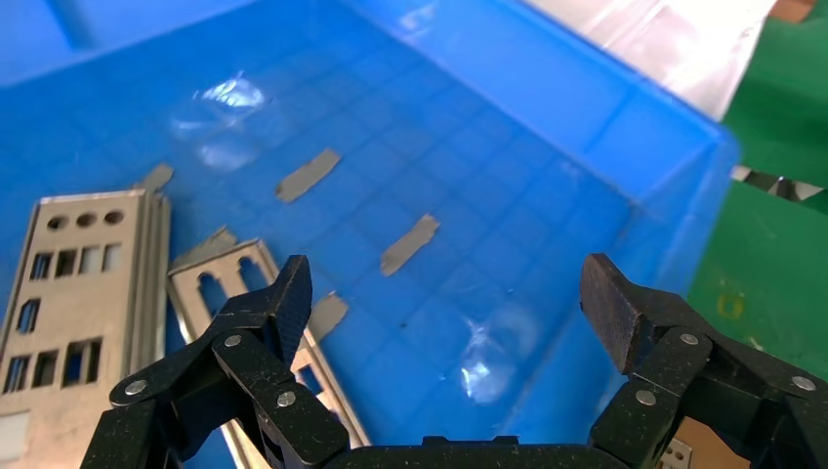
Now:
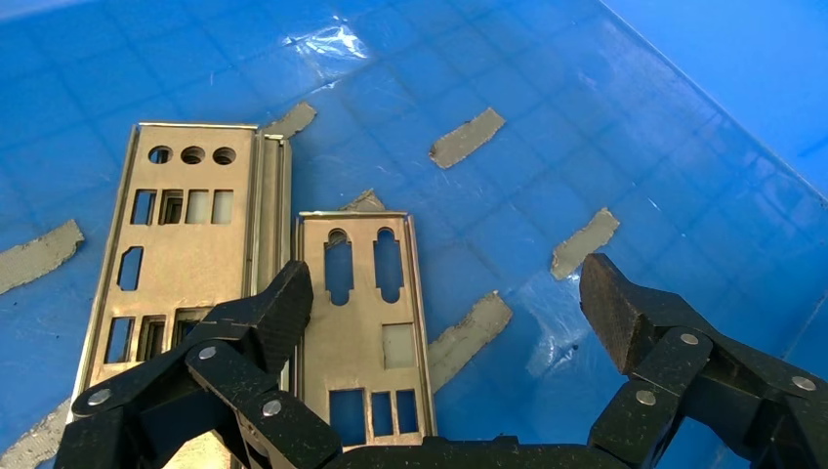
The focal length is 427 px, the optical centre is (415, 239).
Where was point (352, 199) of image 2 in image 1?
[208, 236]
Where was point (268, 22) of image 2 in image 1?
[129, 104]
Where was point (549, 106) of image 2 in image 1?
[378, 140]
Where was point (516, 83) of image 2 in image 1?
[350, 126]
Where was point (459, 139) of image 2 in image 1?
[301, 176]
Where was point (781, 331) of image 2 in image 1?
[573, 288]
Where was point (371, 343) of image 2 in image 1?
hidden
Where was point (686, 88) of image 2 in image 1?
[495, 112]
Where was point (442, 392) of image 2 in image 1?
hidden
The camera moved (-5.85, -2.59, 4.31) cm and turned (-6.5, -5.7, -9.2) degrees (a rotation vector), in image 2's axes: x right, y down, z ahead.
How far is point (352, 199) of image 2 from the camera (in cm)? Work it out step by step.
In image 1: (208, 236)
Lens distortion: small
Without the rotation = (208, 236) rotated by (6.5, 5.7, 9.2) degrees = (263, 160)
Shift in x = 263 - 352 = -89 px
Pixels from centre = 263 - 415 = -152 px
Depth = (focal length * move right - pixels from centre * move ahead) / shift = (427 * (-5.85) - (-152) * 4.31) / (-89) = (-2497.95 - (-655.12)) / (-89) = -1842.83 / (-89) = 20.7 cm
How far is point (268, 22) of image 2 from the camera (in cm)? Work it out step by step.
In image 1: (129, 104)
Lens distortion: small
Without the rotation = (129, 104) rotated by (6.5, 5.7, 9.2) degrees = (203, 17)
Shift in x = 203 - 268 = -65 px
Pixels from centre = 203 - 415 = -212 px
Depth = (focal length * move right - pixels from centre * move ahead) / shift = (427 * (-5.85) - (-212) * 4.31) / (-65) = (-2497.95 - (-913.72)) / (-65) = -1584.23 / (-65) = 24.4 cm
